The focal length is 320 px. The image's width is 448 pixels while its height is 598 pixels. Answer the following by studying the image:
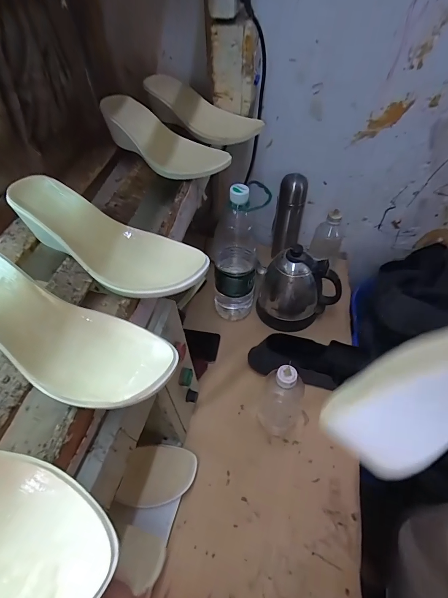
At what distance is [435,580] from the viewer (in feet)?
1.559

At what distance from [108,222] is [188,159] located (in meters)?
0.232

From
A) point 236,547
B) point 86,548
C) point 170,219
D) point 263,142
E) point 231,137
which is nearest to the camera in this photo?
point 86,548

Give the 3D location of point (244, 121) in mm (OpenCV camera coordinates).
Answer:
(35, -312, 562)

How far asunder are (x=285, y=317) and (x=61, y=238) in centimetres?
47.4

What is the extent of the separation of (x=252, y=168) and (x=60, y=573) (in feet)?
2.365

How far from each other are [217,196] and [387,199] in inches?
15.68

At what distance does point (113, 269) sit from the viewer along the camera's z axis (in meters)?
0.356

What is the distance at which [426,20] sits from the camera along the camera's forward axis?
21.66 inches

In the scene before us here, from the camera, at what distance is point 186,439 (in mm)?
577

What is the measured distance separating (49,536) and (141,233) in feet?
0.959

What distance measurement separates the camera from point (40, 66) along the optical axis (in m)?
0.486

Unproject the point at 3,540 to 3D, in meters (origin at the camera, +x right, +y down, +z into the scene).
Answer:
(-0.147, 0.161, 0.212)

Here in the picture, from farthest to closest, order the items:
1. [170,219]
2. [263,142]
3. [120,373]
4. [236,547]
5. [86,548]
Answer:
[263,142]
[236,547]
[170,219]
[120,373]
[86,548]

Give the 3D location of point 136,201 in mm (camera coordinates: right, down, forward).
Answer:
(-129, -143, 466)

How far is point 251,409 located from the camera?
622 millimetres

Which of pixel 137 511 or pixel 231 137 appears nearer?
pixel 137 511

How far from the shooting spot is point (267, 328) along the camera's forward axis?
0.735 meters

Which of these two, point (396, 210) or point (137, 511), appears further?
point (396, 210)

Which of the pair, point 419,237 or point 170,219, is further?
point 419,237

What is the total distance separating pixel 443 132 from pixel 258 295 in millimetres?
487

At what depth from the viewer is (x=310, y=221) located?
0.823 meters

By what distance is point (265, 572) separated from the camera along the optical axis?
471 millimetres
